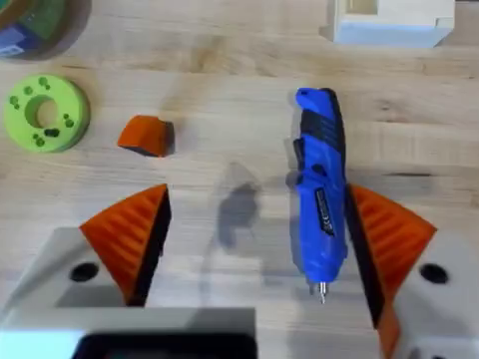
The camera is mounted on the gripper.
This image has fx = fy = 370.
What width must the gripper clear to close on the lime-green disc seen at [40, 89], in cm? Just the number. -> 9.1
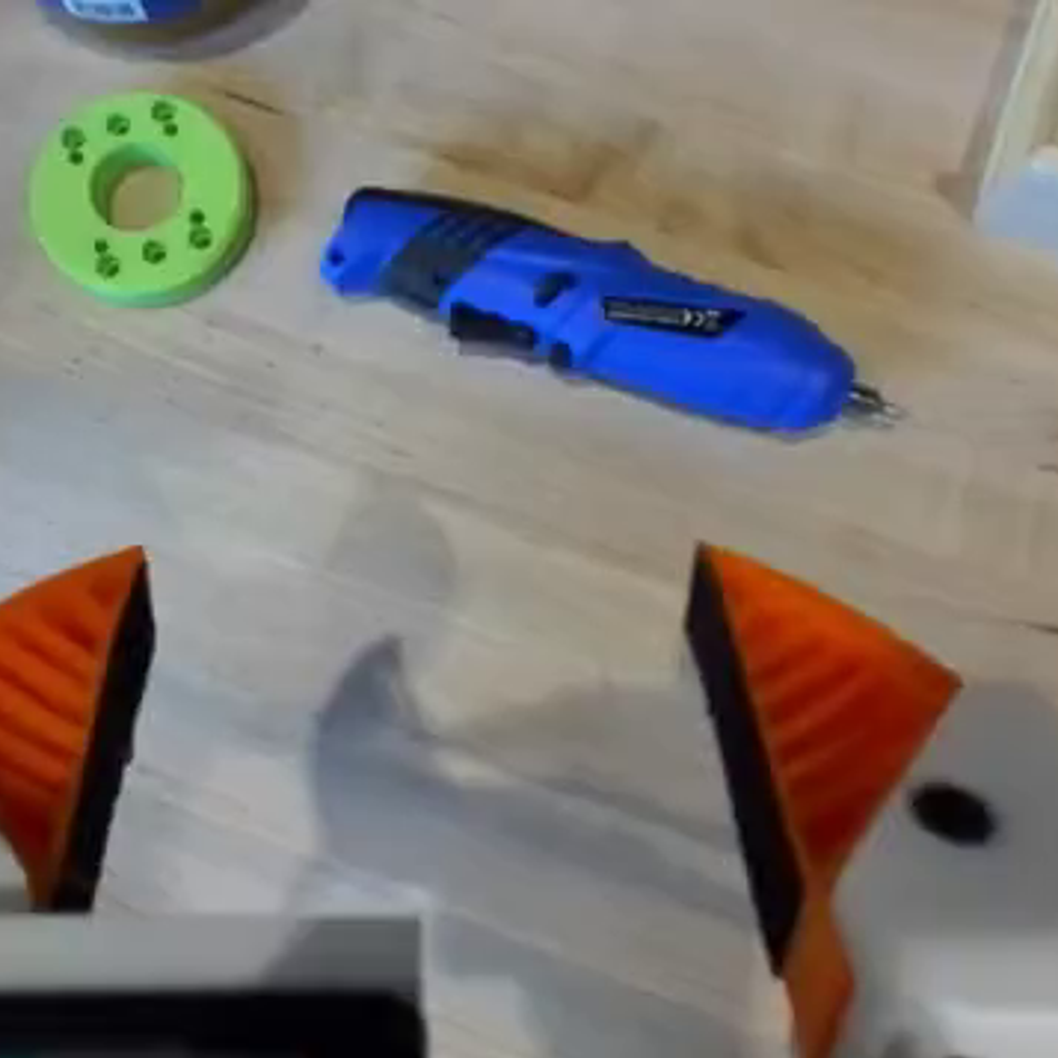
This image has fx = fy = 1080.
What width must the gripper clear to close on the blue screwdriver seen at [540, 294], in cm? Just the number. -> 5.0
